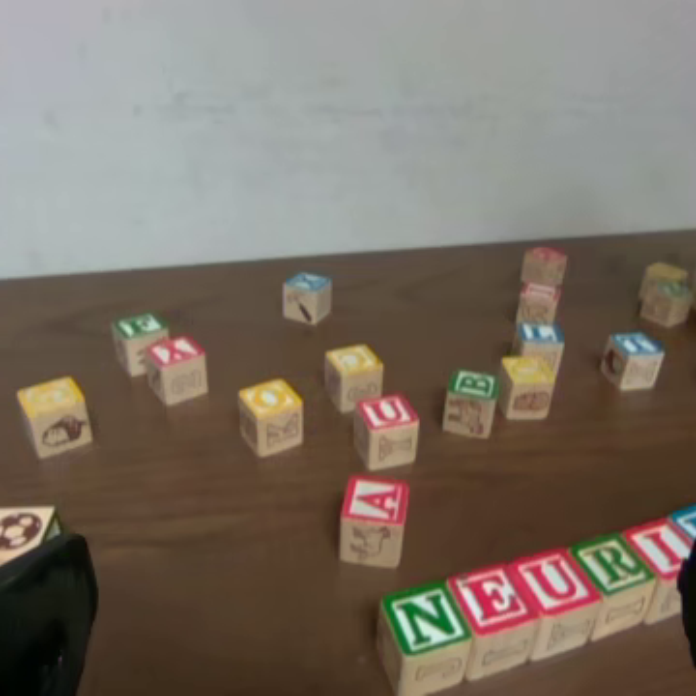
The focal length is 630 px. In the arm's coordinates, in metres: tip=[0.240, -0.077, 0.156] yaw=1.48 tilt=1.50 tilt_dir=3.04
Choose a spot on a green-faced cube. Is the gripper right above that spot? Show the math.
Green-faced cube: at (424, 629)
Spot straight below the gripper: below the picture
Gap right in the picture ≈ 0.029 m
Gap up in the picture ≈ 0.091 m
Picture right, in the arm's axes = (cos(yaw), sin(yaw)) = (cos(1.48), sin(1.48)) = (0.091, 0.996)
Picture up, in the arm's axes = (-sin(yaw), cos(yaw)) = (-0.996, 0.091)
Move = gap right × picture right + gap up × picture up = 0.029 × (0.091, 0.996) + 0.091 × (-0.996, 0.091) = (-0.088, 0.037) m
Target = tip + move = (0.240, -0.077) + (-0.088, 0.037) = (0.152, -0.040) m
Distance to move = √((-0.088)² + 0.037²) = 0.095 m
Lined up (within 0.02 m)? 0.095 ≥ 0.02, so no
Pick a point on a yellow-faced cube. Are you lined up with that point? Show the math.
Yellow-faced cube: at (350, 364)
Spot straight below the gripper: below the picture
Gap right in the picture ≈ -0.009 m
Gap up in the picture ≈ 0.282 m
Picture right, in the arm's axes = (cos(yaw), sin(yaw)) = (cos(1.48), sin(1.48)) = (0.091, 0.996)
Picture up, in the arm's axes = (-sin(yaw), cos(yaw)) = (-0.996, 0.091)
Move = gap right × picture right + gap up × picture up = -0.009 × (0.091, 0.996) + 0.282 × (-0.996, 0.091) = (-0.282, 0.017) m
Target = tip + move = (0.240, -0.077) + (-0.282, 0.017) = (-0.042, -0.060) m
Distance to move = √((-0.282)² + 0.017²) = 0.283 m
Lined up (within 0.02 m)? 0.283 ≥ 0.02, so no
